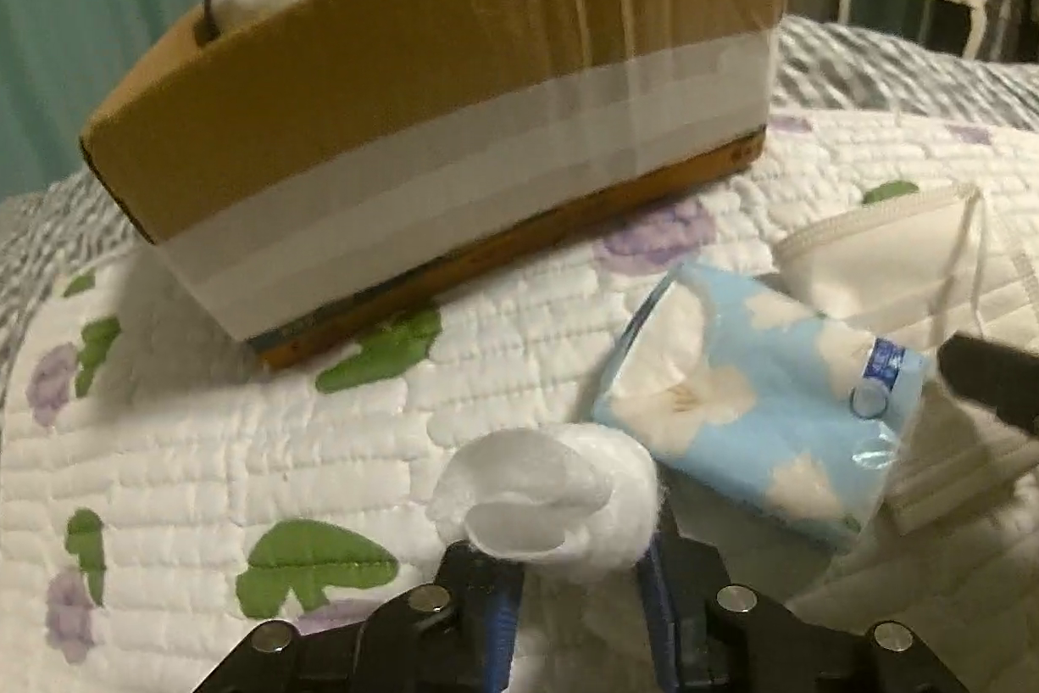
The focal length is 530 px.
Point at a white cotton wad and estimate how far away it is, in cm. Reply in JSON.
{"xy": [549, 499], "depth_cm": 8.5}
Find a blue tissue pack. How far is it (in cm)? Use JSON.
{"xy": [761, 401], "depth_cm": 11.6}
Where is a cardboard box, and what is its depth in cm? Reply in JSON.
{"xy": [447, 79], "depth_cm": 11.0}
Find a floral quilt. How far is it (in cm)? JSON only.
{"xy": [185, 444], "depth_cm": 14.2}
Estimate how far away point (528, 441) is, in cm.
8.8
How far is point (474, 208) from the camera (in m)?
0.14
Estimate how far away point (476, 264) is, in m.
0.17
